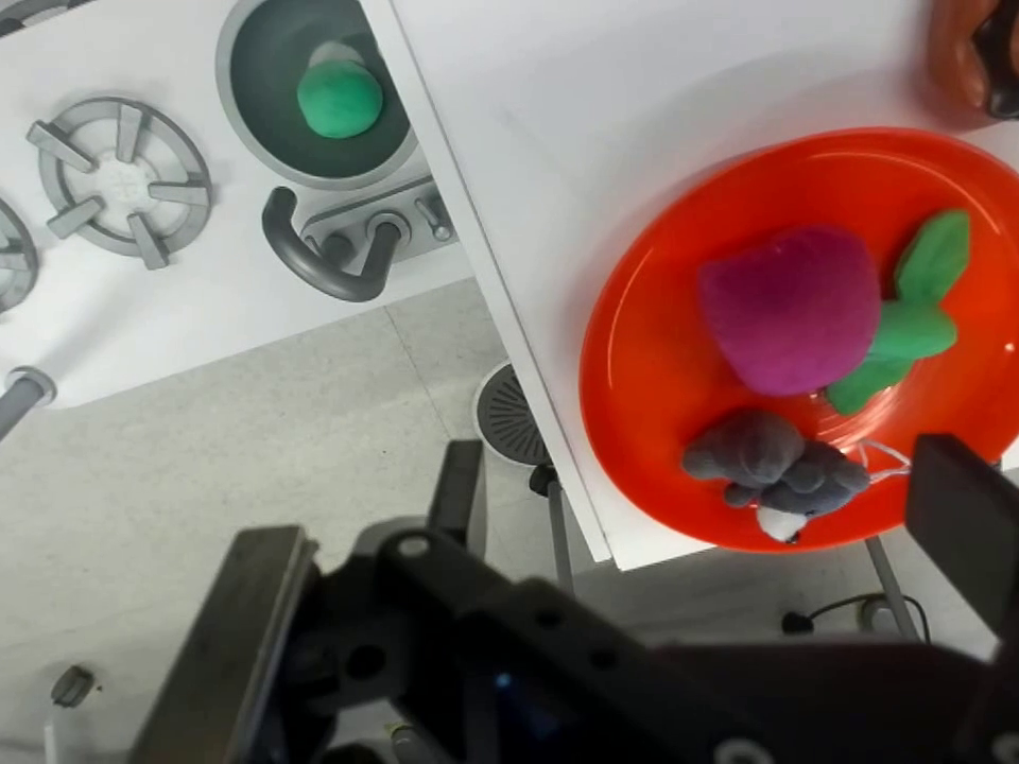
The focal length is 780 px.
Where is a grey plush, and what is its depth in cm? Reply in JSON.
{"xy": [750, 455], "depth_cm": 29.7}
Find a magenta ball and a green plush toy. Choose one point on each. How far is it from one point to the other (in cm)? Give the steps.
Magenta ball: at (795, 308), depth: about 25.4 cm
Green plush toy: at (341, 98), depth: about 56.7 cm
Gap in the image plane: about 29.8 cm
Depth gap = 56.7 - 25.4 = 31.3 cm
Straight-line distance = sqrt(gap in the image plane^2 + depth gap^2) = sqrt(29.8^2 + 31.3^2) = 43.2 cm
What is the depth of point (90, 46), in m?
0.590
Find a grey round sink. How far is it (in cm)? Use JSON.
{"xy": [270, 101], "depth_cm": 61.8}
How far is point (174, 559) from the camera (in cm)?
148.4
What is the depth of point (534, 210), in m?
0.278
